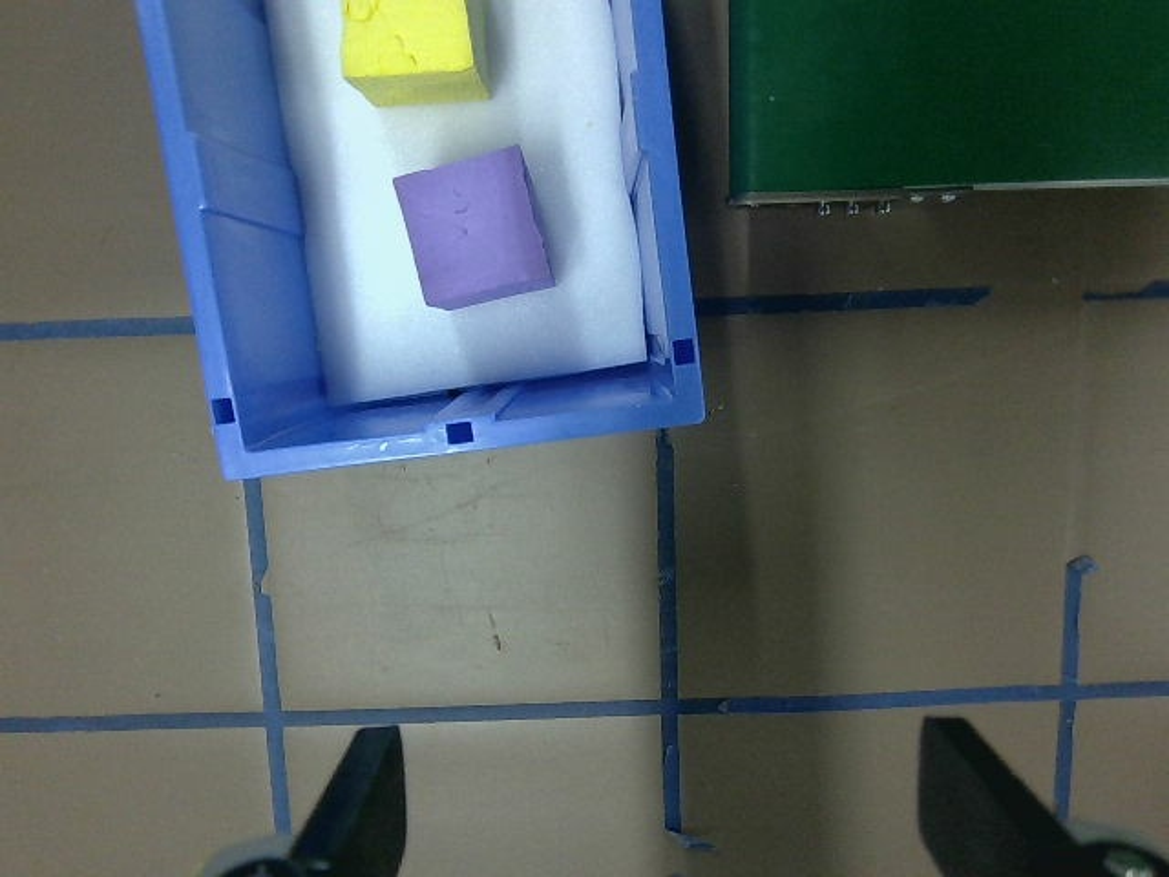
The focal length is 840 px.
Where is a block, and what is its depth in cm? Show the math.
Pixel: (477, 242)
Endpoints: (457, 162), (492, 298)
Apparent size = √((492 - 457)² + (298 - 162)²) = 140 px
Physical size ≈ 6.2 cm
Distance from the camera = focal length × physical size / apparent size = 840 × 6.2 / 140 = 37.2 cm
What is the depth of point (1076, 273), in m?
0.467
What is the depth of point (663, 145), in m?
0.335
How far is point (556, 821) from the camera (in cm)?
52.7
